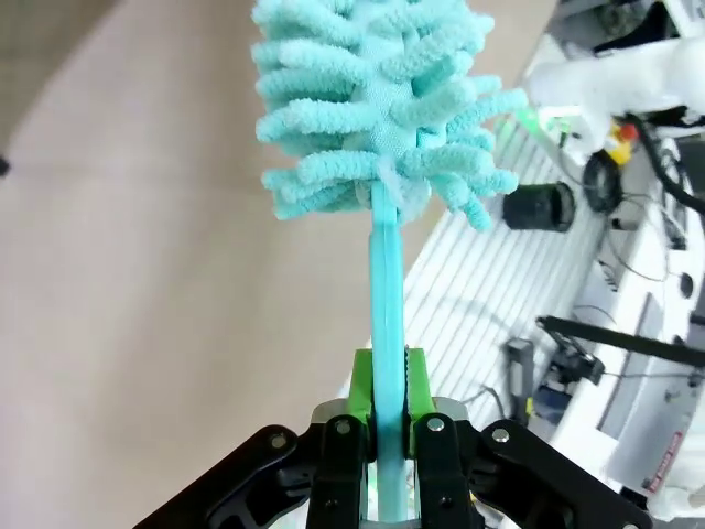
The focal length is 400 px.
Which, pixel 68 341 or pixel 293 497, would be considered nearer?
pixel 293 497

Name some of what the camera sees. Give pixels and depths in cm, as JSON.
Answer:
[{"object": "duster", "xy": [380, 99], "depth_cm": 10.5}]

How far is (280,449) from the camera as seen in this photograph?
0.307 ft

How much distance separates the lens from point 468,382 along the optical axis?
65.0 cm

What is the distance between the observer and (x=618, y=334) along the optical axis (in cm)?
44.6

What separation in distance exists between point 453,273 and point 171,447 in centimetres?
46.5

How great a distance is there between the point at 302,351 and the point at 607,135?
0.656 metres

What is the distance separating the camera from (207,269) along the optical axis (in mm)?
316

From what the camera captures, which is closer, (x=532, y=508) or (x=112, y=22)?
(x=532, y=508)

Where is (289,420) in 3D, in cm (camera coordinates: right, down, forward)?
(-6.3, 14.4, 36.5)

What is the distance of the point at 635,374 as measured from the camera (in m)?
0.748

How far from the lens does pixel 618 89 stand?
0.491 m

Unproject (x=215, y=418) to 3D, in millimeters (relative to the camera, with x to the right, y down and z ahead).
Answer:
(-126, 133, 331)

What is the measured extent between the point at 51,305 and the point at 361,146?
29.5cm

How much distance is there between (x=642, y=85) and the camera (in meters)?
0.452

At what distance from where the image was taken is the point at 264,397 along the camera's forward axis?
351mm

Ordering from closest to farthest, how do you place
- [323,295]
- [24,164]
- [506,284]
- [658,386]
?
[24,164], [323,295], [506,284], [658,386]

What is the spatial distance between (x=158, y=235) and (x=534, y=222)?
0.546 meters
